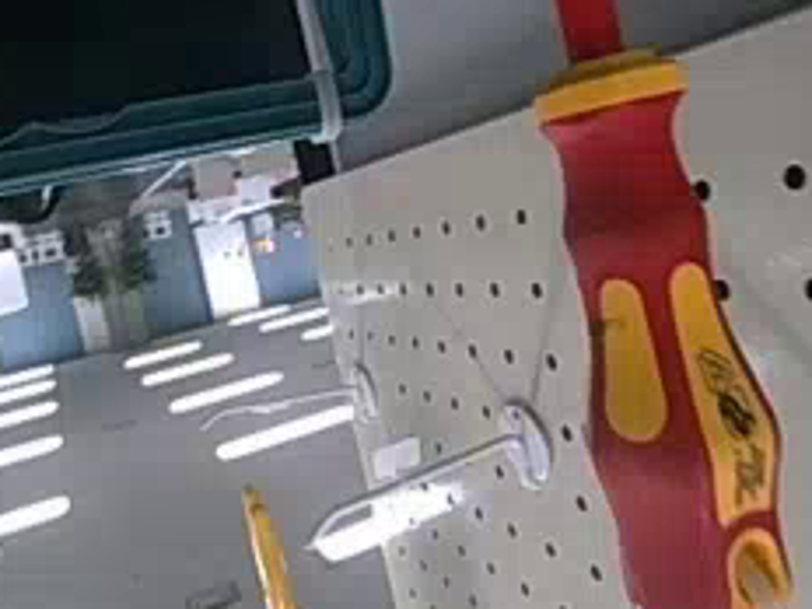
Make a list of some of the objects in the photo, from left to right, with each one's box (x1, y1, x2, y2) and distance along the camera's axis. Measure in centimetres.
- metal pegboard hook: [200, 360, 378, 430]; 48.6 cm
- metal pegboard hook: [308, 402, 553, 553]; 31.8 cm

